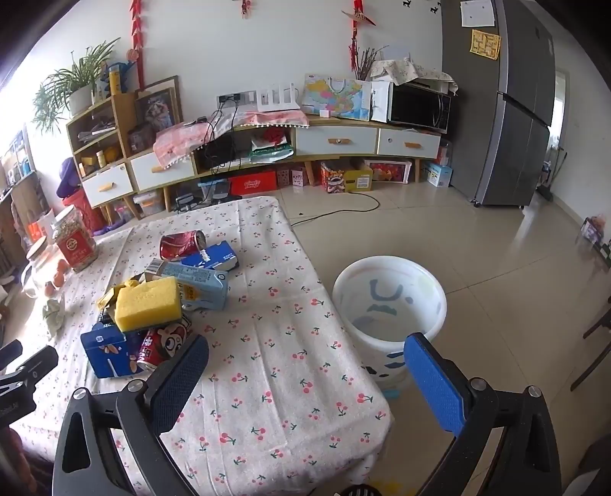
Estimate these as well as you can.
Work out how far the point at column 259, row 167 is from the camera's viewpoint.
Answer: roughly 1253 mm
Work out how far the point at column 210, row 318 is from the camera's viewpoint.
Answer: roughly 309 mm
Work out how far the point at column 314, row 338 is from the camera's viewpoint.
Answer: roughly 294 mm
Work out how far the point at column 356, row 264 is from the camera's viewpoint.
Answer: roughly 409 mm
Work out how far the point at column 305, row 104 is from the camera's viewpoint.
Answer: roughly 1155 mm
